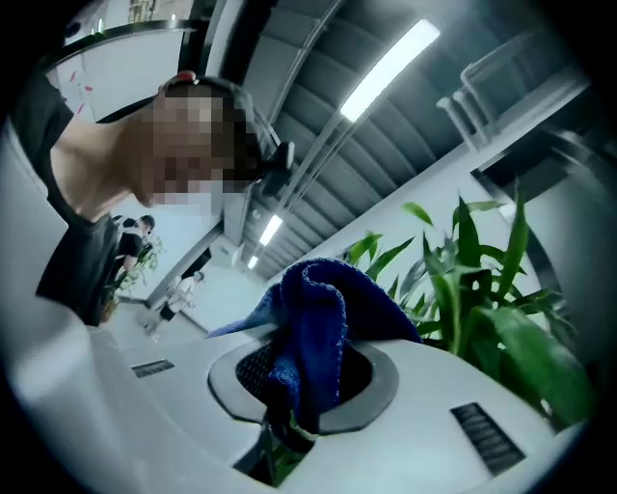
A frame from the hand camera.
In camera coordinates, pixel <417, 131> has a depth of one hundred fourteen centimetres.
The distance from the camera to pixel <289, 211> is two hundred ninety-seven centimetres.
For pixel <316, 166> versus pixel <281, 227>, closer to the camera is pixel <316, 166>.
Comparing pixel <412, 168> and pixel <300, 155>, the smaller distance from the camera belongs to pixel <412, 168>.
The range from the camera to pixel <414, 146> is one hundred twenty-seven centimetres.
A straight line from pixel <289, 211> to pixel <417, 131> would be two hundred forty-nine centimetres long.
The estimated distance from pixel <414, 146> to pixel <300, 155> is one hundred fifty-five centimetres.
